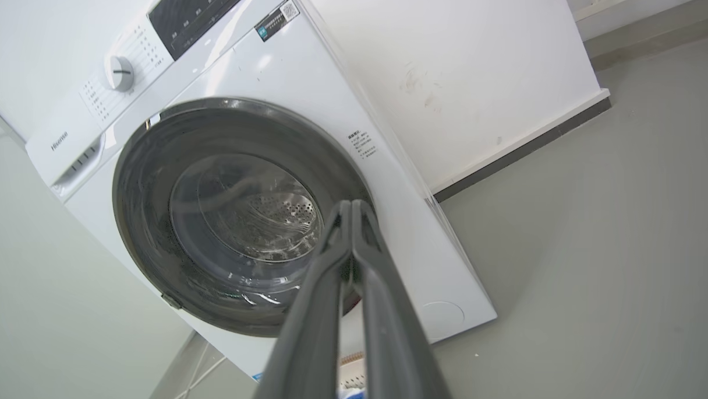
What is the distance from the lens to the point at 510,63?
0.94 m

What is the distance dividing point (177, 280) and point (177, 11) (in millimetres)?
486

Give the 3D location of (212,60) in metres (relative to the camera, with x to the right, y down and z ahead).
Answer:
(-0.214, -0.210, 0.419)

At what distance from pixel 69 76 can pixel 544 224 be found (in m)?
1.69

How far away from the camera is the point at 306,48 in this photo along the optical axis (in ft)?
1.32

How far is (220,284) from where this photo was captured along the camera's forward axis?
60.1 cm

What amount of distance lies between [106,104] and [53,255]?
101.9cm

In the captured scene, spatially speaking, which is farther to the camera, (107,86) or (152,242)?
(152,242)

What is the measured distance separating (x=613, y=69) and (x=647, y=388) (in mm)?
1273

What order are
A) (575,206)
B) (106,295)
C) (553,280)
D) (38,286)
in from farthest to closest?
(106,295) > (38,286) > (575,206) > (553,280)

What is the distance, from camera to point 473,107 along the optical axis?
100.2cm

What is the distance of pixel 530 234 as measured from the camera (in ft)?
2.52

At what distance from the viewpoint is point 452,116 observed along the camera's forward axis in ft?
3.35

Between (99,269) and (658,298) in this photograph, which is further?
(99,269)

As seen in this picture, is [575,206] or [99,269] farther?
[99,269]

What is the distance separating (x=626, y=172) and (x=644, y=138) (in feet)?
0.50

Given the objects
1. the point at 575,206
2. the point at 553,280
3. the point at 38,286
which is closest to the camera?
the point at 553,280

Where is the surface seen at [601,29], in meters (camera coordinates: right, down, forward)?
(1.103, -0.757, 1.237)

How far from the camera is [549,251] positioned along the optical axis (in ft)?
2.29

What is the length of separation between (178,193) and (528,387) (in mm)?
727

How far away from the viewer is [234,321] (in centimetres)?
59.8

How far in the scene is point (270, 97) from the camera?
43.3 centimetres

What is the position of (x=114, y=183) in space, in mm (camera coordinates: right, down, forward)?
(-416, -28, 479)
